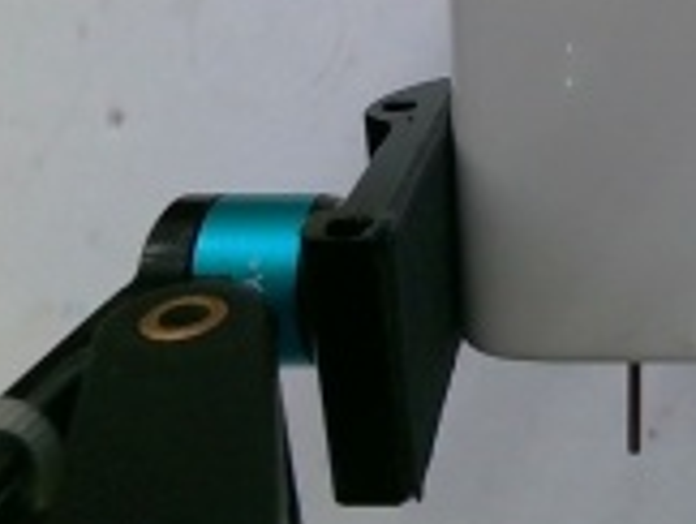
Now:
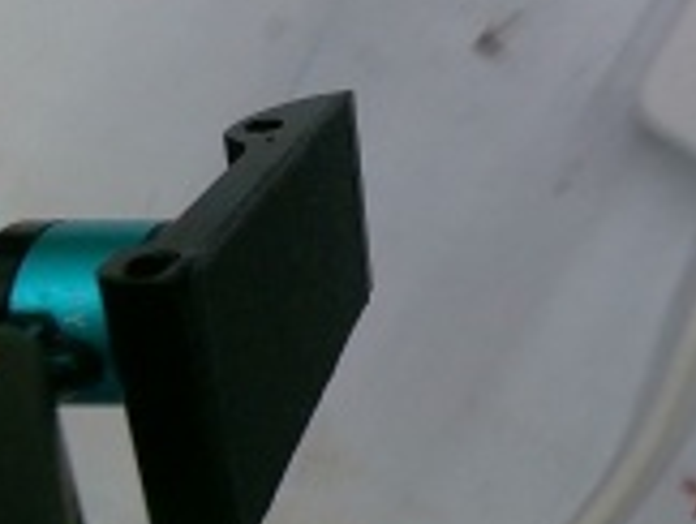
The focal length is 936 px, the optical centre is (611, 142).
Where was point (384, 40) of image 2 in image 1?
hidden
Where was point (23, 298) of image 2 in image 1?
on the gripper
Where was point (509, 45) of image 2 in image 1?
hidden
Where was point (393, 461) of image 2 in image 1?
out of view
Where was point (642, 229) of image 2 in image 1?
out of view
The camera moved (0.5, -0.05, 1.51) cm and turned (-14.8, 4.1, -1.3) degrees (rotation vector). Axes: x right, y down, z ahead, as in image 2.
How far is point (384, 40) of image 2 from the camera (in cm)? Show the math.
In image 1: hidden, so can't triangulate
Estimated depth ~ 24.9 cm
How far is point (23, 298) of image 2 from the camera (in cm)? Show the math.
In image 1: it moves with the camera, so can't triangulate
Estimated depth ~ 7.9 cm
